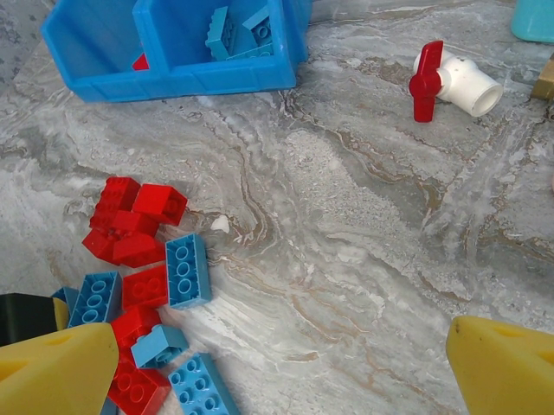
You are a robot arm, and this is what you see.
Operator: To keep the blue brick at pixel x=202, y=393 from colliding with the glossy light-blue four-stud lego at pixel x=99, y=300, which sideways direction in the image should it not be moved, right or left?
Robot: left
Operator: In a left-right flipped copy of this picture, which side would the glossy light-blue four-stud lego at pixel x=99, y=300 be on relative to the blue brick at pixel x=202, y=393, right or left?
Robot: right
